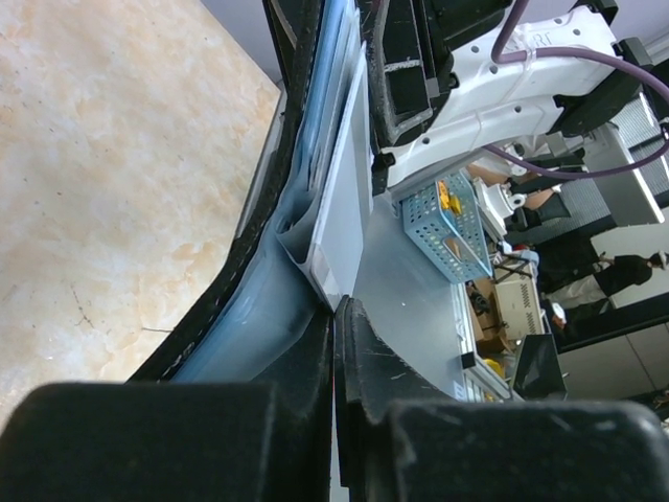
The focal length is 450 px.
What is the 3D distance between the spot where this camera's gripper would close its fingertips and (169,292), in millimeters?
265

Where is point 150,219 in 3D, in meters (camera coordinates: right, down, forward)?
(-0.158, -0.027, 0.390)

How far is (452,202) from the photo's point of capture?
3.506 feet

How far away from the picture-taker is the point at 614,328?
3.900 meters

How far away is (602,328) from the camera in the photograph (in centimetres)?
394.6

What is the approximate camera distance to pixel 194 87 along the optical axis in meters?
0.522

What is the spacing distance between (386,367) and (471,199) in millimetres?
1032

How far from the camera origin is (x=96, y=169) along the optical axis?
0.367m

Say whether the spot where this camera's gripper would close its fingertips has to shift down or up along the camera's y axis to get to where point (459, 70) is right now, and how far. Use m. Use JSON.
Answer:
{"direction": "up", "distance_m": 0.160}

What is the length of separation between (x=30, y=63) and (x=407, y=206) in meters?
0.643

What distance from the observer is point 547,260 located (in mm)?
4270

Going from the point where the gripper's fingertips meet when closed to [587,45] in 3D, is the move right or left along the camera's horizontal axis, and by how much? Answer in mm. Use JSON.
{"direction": "right", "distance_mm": 217}

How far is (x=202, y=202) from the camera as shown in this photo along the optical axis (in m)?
0.452

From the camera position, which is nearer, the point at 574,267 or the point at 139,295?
the point at 139,295

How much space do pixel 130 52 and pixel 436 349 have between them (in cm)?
60.0

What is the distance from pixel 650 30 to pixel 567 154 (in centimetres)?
34.6

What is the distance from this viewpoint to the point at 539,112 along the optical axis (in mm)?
447

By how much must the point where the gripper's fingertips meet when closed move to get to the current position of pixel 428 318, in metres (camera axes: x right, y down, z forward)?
(0.157, 0.096, 0.621)

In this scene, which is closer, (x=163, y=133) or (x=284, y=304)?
(x=284, y=304)

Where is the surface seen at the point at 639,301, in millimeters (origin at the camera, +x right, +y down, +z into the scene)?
(2675, 446, 3885)

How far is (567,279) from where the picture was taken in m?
4.116

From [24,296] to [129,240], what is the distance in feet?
0.305

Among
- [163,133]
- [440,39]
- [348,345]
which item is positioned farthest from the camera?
[163,133]

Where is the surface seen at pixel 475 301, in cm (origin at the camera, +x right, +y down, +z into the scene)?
(96.6, 34.9, 308.6)

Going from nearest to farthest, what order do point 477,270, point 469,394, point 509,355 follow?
point 469,394 → point 477,270 → point 509,355

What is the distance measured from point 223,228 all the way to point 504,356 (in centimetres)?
278.6

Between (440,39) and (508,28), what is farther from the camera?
(508,28)
